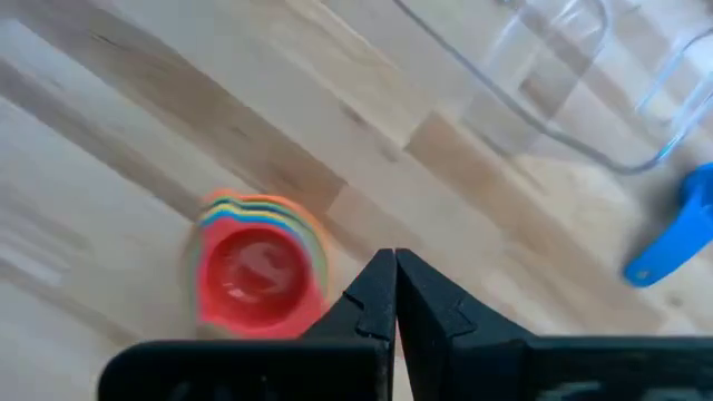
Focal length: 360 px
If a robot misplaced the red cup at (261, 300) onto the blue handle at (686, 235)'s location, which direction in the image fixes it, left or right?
Left
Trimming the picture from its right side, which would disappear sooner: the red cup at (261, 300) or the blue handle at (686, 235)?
The blue handle
